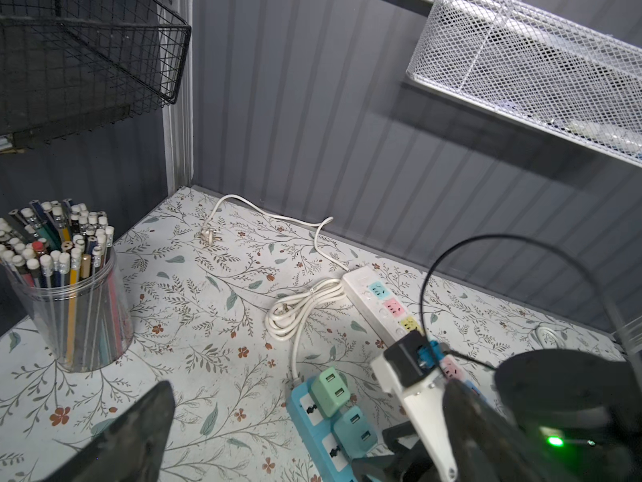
- What's the extra depth of the point at (168, 356) beyond the point at (500, 404)? Answer in a sentence.
- Taking the point at (500, 404) as the reference, the point at (168, 356) is farther away by 20.5 cm.
- Next, the distance between the point at (110, 348) and the point at (512, 134). Answer in a sentence.
- The actual distance between the point at (110, 348) and the point at (512, 134) is close to 72.9 cm.
- What's nearer the camera in this picture, the point at (512, 134) or the point at (110, 348)? Answer in a sentence.
- The point at (512, 134) and the point at (110, 348) differ in depth, and the closer of them is the point at (110, 348).
- Depth estimate for the point at (62, 430), please. Answer in a sentence.
- The distance from the camera to the point at (62, 430) is 27.8 cm.
- Compute the depth of the point at (453, 39) in camera coordinates. Answer in a sentence.
- The distance from the camera to the point at (453, 39) is 37.4 cm.
